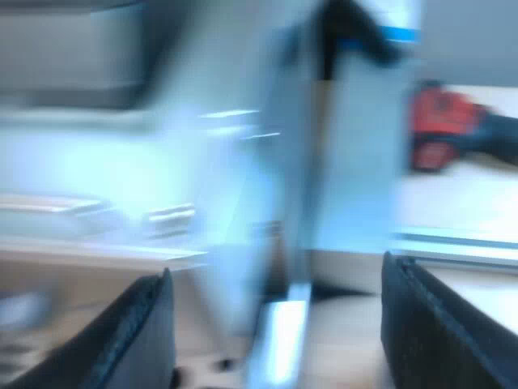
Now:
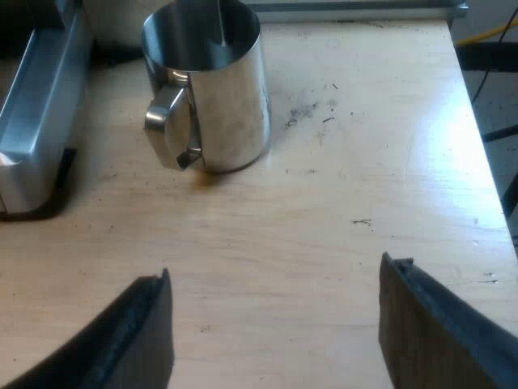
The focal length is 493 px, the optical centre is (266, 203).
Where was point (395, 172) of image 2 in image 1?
out of view
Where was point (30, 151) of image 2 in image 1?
out of view
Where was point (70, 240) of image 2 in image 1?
out of view
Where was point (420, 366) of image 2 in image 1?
on the gripper
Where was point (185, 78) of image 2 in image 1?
out of view
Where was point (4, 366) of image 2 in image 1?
out of view
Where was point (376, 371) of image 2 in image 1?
out of view
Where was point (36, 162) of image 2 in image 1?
out of view
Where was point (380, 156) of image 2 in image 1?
out of view
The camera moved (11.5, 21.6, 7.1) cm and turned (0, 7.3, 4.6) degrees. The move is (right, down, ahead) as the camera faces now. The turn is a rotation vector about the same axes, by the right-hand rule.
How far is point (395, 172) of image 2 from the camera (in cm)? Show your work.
In image 1: out of view, so can't triangulate
Depth by eye ≈ 34.6 cm
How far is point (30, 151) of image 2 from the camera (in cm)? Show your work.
In image 1: out of view, so can't triangulate
Depth by eye ≈ 29.7 cm
